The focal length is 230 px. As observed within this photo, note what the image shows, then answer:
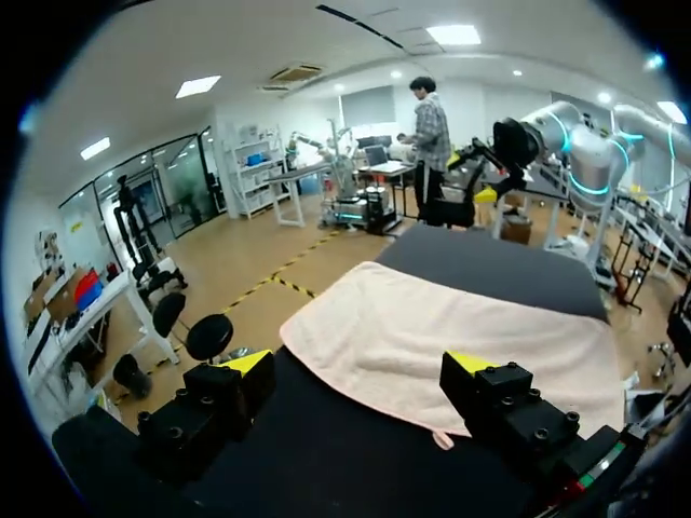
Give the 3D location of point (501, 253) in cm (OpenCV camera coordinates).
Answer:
(43.0, -4.1, 57.1)

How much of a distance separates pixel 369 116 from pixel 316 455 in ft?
17.004

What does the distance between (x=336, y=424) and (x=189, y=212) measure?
193.00 inches

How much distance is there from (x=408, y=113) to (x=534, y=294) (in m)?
4.658

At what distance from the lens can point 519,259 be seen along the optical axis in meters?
0.532

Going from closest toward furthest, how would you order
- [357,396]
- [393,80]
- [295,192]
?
1. [357,396]
2. [295,192]
3. [393,80]

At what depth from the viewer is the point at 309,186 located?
4283 millimetres

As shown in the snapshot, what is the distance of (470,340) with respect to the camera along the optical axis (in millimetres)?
352

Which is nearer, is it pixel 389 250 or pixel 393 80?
pixel 389 250

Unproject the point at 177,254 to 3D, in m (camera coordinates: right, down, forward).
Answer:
(-2.885, -0.211, 2.919)

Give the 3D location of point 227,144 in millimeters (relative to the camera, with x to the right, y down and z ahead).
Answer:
(-2067, -2004, 2910)

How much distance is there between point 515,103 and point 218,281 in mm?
5745

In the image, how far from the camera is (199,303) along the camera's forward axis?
1.780 meters

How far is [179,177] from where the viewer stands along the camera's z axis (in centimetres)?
322.4

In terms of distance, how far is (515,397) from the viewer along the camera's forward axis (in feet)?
0.183

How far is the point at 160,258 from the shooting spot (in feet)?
6.589

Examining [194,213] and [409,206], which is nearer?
[409,206]

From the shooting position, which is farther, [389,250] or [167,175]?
[167,175]

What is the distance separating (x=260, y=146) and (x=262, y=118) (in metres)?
0.564

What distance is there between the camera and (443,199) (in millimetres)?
1914

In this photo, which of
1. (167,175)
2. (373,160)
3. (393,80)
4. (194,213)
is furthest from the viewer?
(194,213)

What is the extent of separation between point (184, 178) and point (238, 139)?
4.931 ft

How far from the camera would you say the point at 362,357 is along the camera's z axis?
1.185 feet
